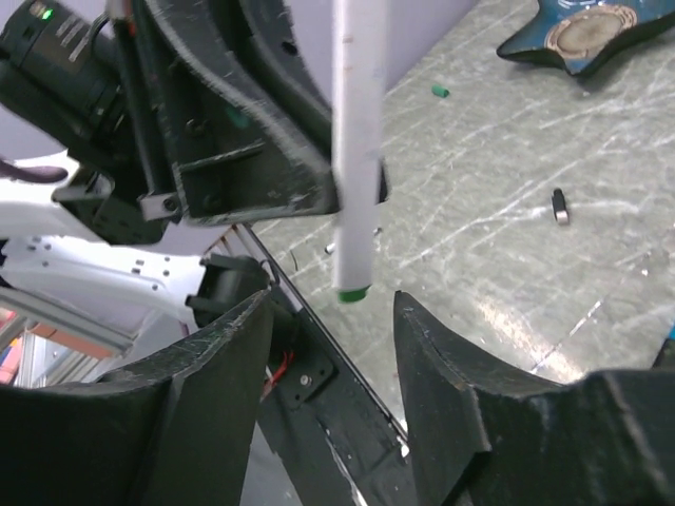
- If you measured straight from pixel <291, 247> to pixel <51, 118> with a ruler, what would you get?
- about 443 mm
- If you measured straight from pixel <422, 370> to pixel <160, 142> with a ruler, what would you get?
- about 145 mm
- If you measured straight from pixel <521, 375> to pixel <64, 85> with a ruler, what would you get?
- about 238 mm
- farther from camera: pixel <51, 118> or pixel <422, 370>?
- pixel <51, 118>
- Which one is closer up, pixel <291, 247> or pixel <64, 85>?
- pixel <64, 85>
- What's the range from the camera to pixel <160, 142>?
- about 172 mm
